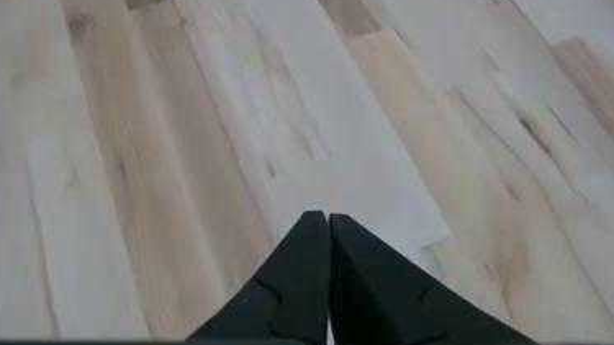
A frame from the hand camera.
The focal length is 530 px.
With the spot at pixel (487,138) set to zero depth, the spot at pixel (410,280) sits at -10.3 inches.
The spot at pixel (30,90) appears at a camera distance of 13.4 inches.
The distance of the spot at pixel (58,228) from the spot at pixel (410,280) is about 10.8 inches.
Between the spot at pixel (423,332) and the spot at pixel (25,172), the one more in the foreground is the spot at pixel (423,332).
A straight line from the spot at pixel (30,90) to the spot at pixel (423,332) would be 13.7 inches long.
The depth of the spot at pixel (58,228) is 11.8 inches.
